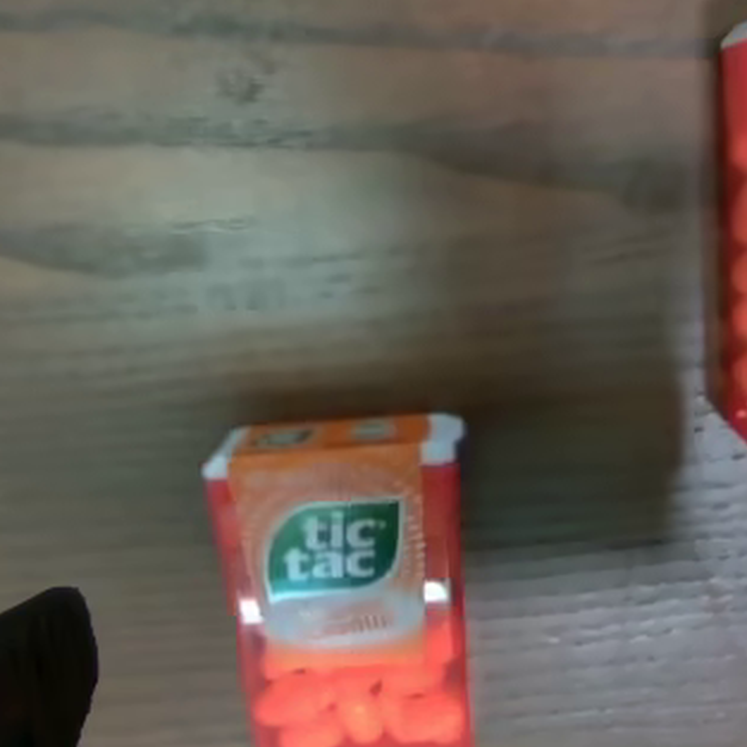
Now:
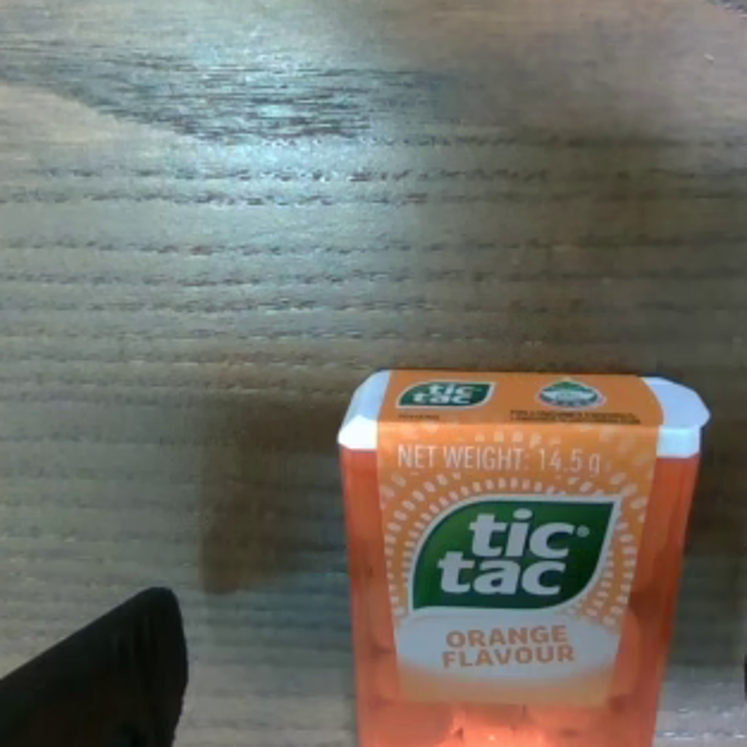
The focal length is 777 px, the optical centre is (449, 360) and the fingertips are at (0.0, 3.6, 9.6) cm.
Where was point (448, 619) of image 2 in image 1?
[297, 601]
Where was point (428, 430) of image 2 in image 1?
[262, 461]
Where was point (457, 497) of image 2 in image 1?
[290, 507]
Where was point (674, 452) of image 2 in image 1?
[434, 460]
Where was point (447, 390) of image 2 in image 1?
[284, 435]
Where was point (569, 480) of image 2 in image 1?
[365, 488]
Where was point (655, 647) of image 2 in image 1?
[452, 610]
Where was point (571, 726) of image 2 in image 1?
[403, 682]
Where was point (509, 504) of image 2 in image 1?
[327, 509]
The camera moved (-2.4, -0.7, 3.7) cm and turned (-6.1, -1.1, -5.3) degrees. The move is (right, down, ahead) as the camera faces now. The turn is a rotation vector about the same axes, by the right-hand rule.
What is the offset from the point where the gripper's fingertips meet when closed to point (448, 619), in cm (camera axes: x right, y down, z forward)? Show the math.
Match in image 1: (297, 601)
Lens distortion: small
Without the rotation = (297, 601) rotated by (6.1, 1.1, 5.3) degrees = (299, 499)
Shift in x = 299 − 448 = -149 px
Pixels from centre = 299 − 449 = -150 px
Depth = (focal length × move right − pixels from centre × move ahead) / shift = (777 × (-2.4) − (-150) × 3.7) / (-149) = (-1864.8 − (-555)) / (-149) = -1309.8 / (-149) = 8.8 cm
Right of the camera = (x − centre x) × depth / focal length = (448 − 449) × 8.8 / 777 = 0.0 cm
Down from the camera = (y − centre y) × depth / focal length = (619 − 360) × 8.8 / 777 = 2.9 cm
From the fingertips = (right, down, depth) − fingertips = (0.0, 2.9, 8.8) − (0.0, 3.6, 9.6) = (0.0, -0.7, -0.8) cm
Between the fingers? yes
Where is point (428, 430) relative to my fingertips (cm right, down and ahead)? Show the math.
Match in image 1: (262, 461)
Lens distortion: small
Without the rotation = (262, 461) rotated by (6.1, 1.1, 5.3) degrees = (274, 361)
Shift in x = 274 − 428 = -154 px
Pixels from centre = 274 − 449 = -175 px
Depth = (focal length × move right − pixels from centre × move ahead) / shift = (777 × (-2.4) − (-175) × 3.7) / (-154) = (-1864.8 − (-647.5)) / (-154) = -1217.3 / (-154) = 7.9 cm
Right of the camera = (x − centre x) × depth / focal length = (428 − 449) × 7.9 / 777 = -0.2 cm
Down from the camera = (y − centre y) × depth / focal length = (430 − 360) × 7.9 / 777 = 0.7 cm
From the fingertips = (right, down, depth) − fingertips = (-0.2, 0.7, 7.9) − (0.0, 3.6, 9.6) = (-0.2, -2.9, -1.7) cm
Between the fingers? no
